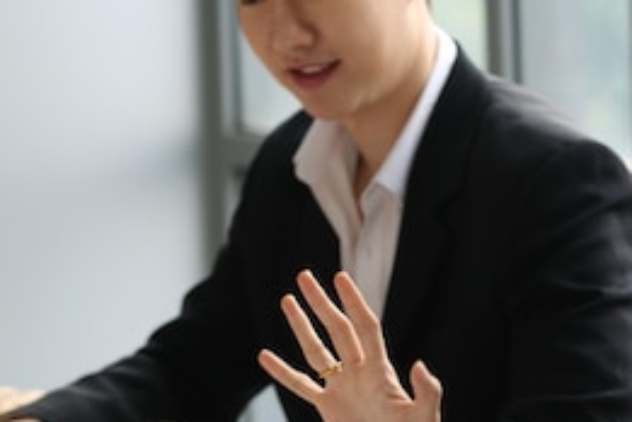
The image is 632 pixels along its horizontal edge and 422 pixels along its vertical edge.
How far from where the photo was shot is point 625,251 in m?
2.31

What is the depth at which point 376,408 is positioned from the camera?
1962 mm

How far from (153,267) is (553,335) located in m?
2.05

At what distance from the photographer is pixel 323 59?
2448 mm

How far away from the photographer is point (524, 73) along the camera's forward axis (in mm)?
3432

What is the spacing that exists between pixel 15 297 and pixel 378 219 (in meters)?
1.72

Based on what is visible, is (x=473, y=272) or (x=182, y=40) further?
(x=182, y=40)

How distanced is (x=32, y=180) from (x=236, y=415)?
1461 mm

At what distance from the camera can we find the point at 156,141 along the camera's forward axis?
4.18m

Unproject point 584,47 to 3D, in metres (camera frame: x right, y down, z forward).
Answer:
(0.40, -0.24, 3.37)

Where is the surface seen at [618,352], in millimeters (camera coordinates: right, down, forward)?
(298, 139, 2224)

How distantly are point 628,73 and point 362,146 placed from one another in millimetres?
841

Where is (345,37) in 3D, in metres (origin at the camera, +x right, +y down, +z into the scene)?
(0.03, -0.19, 2.44)

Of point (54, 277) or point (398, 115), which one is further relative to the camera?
point (54, 277)

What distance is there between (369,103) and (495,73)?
961 mm

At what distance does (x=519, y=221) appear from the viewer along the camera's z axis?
2.32 meters

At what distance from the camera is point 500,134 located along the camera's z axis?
2406 mm

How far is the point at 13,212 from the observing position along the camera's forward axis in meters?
4.07

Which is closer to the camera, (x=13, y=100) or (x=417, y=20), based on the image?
(x=417, y=20)

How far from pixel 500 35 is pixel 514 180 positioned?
110cm

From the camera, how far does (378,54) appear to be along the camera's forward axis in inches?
96.7
